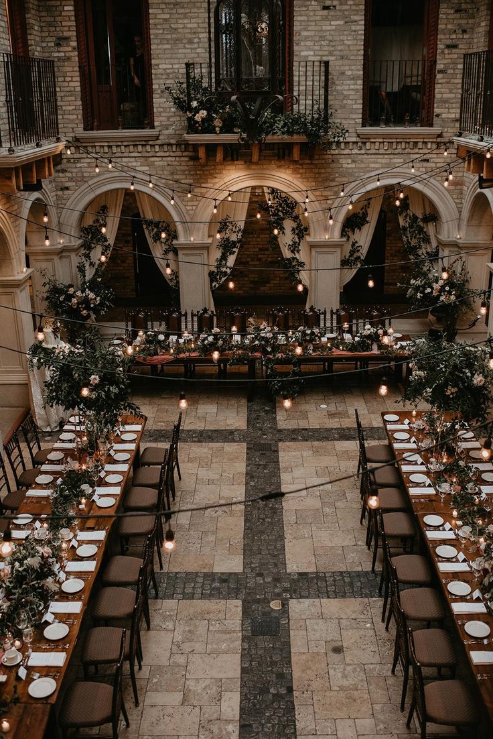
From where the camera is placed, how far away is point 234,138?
523 inches

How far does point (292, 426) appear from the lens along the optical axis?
12164 mm

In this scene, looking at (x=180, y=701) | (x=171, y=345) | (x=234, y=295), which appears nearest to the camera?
(x=180, y=701)

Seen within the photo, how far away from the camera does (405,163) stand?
46.0ft

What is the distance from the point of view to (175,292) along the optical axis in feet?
50.5

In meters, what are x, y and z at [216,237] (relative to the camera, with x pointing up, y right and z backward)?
(2.57, -0.59, -15.08)

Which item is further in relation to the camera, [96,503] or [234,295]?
[234,295]

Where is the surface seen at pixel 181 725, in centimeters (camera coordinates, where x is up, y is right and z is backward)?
(-301, -55, -656)

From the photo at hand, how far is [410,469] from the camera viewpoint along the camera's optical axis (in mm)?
9078

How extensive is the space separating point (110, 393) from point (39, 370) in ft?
10.4

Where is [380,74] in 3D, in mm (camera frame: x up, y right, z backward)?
(5322, 2416, -14016)

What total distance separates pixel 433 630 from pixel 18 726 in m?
3.56

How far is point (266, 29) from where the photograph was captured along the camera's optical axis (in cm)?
661

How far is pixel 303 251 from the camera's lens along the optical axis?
49.3ft

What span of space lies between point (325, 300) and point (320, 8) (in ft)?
16.7

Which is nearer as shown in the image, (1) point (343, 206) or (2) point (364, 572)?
(2) point (364, 572)

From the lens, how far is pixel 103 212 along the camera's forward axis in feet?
49.4

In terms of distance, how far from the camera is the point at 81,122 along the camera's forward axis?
13859mm

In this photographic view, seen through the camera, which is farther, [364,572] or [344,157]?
[344,157]

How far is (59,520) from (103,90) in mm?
9043

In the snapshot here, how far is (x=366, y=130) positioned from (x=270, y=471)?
6.63 metres

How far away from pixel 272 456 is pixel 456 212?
20.1 feet

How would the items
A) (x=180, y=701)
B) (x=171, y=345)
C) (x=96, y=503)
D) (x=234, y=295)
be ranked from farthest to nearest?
(x=234, y=295) > (x=171, y=345) > (x=96, y=503) > (x=180, y=701)
